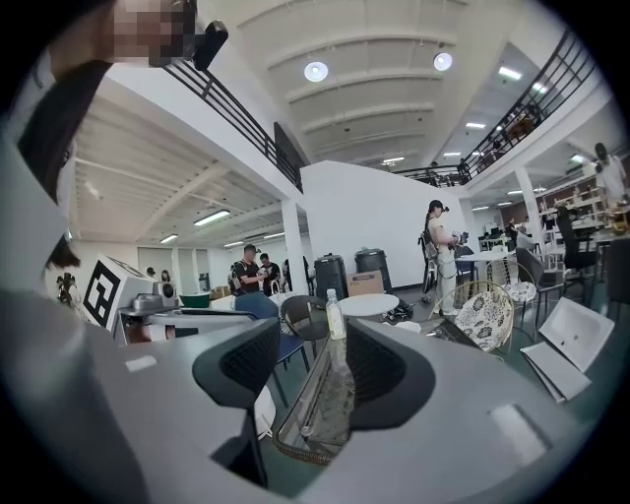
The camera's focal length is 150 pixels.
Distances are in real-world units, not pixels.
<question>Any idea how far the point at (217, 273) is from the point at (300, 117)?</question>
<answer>Best guess: 733.8 centimeters.</answer>
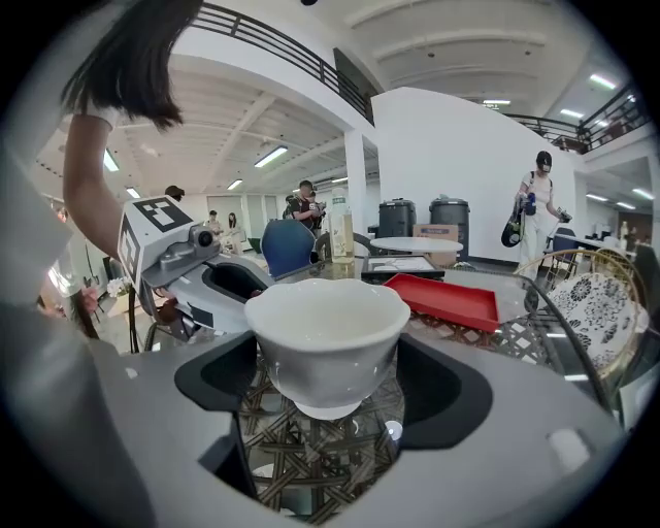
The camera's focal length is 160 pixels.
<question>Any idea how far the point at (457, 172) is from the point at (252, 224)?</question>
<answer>Best guess: 702.5 centimeters.</answer>
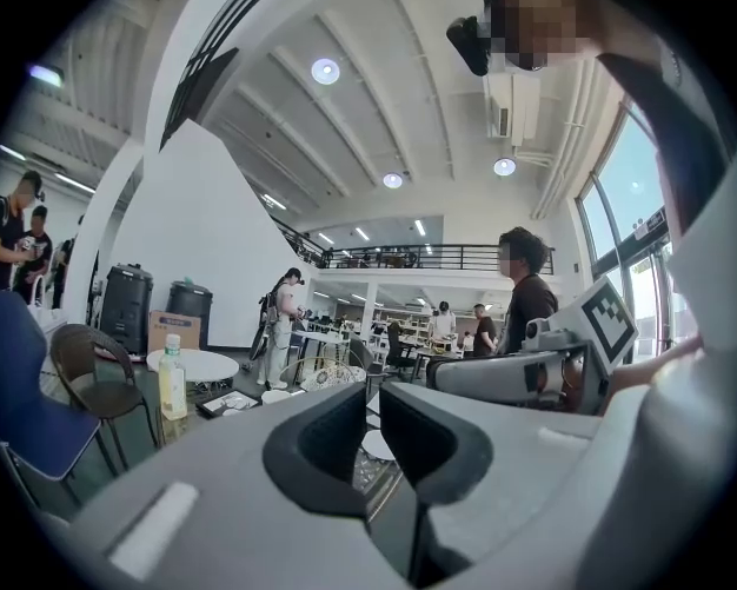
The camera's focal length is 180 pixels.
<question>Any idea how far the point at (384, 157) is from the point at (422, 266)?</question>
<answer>Best guess: 380.5 centimeters.</answer>
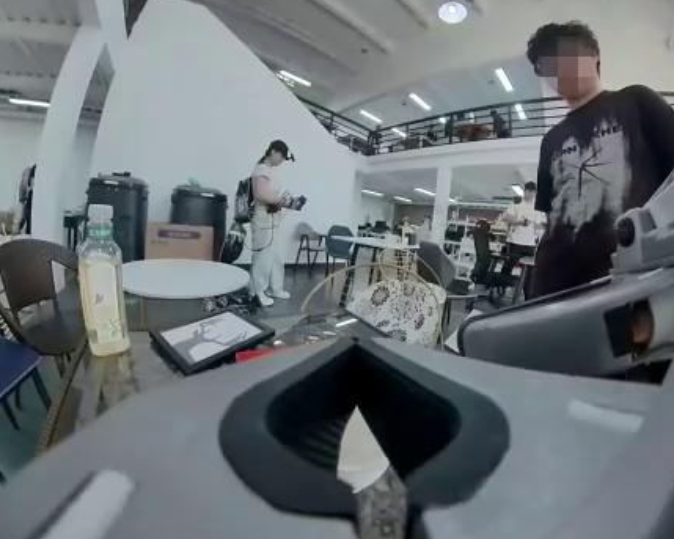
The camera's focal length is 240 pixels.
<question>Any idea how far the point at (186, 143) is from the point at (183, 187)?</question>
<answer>Best guess: 90.7 centimeters.</answer>
